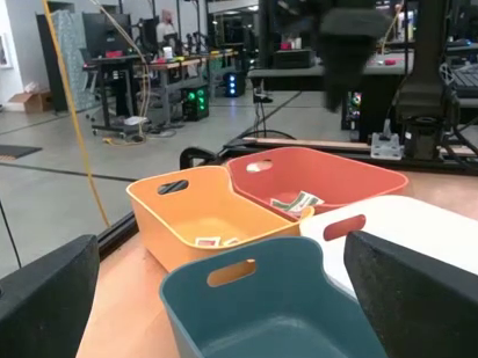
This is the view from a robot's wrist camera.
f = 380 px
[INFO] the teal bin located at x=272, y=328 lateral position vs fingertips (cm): 7 to the right
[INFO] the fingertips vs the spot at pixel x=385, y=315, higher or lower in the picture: higher
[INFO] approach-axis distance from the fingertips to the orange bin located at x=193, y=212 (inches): 15
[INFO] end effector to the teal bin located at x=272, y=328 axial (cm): 18
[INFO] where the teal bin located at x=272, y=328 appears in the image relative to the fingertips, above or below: below
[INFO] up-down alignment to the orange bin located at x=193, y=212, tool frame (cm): 17 down
